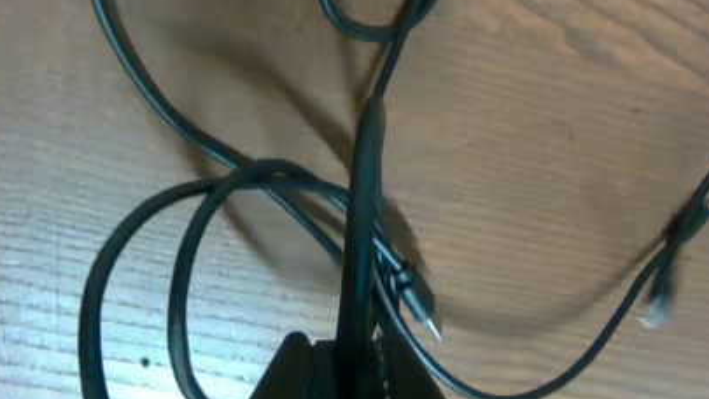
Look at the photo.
Is pixel [690, 231] at a shallower depth than pixel [336, 224]?
No.

Pixel [76, 79] — depth? (Unit: cm) Just the number.
19.9

Does the camera see pixel [645, 371] at a greater distance than pixel [422, 207]?
Yes.

How far apart, point to point, are pixel [422, 207] and pixel [645, 371]? (Unit: cm) Just the number.
15.6

What's the distance to pixel [72, 70] from the camera position? (Unit: cm) Just the number.
19.8

How far would I have to move to get from pixel [76, 79] to pixel [72, 70] in a straight line? (Unit: cm) Just the number.
0.3

